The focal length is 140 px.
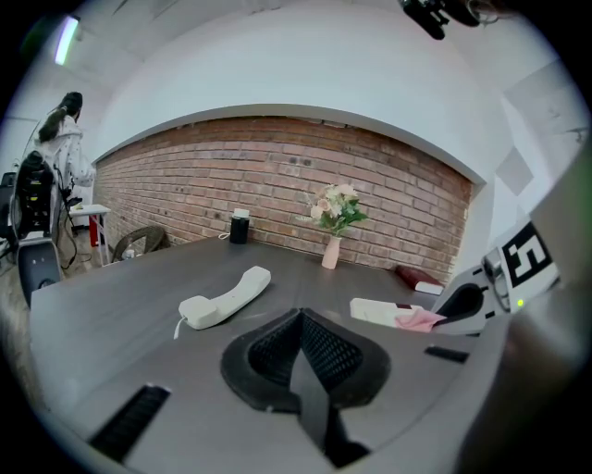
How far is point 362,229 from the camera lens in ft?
2.162

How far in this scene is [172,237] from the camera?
817 mm

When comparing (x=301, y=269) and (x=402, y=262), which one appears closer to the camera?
(x=301, y=269)

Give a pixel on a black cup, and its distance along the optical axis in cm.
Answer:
(240,226), 59.3 cm

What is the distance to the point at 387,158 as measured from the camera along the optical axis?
586 millimetres

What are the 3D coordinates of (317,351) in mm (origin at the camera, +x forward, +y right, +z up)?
(77, 13, -76)

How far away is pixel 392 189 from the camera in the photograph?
1.993ft

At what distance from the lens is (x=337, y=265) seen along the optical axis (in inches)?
23.91

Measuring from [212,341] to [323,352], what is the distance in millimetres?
179

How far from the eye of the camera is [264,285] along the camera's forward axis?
0.299 meters

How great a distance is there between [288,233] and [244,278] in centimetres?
44.3

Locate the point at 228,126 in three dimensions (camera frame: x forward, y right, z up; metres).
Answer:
(0.658, -0.414, 0.671)

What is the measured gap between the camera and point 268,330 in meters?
0.071

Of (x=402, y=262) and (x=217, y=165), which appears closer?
(x=402, y=262)

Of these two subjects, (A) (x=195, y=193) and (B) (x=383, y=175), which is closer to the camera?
(B) (x=383, y=175)

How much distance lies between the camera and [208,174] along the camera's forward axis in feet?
2.360

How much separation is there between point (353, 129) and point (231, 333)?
0.903 meters

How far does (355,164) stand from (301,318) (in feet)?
2.386
